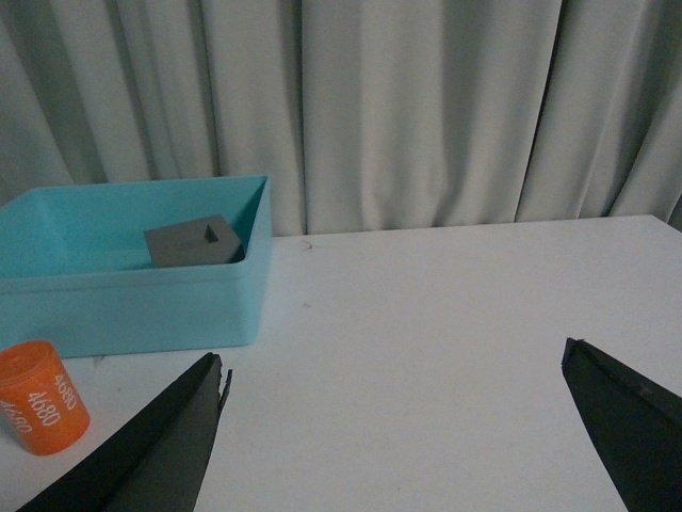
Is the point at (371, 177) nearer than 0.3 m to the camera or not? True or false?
False.

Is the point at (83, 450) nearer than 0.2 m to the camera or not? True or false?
False.

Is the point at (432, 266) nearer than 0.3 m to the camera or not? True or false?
False.

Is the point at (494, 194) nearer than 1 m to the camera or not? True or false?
True.

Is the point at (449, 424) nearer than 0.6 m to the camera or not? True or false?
True.

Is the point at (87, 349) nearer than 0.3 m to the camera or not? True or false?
False.

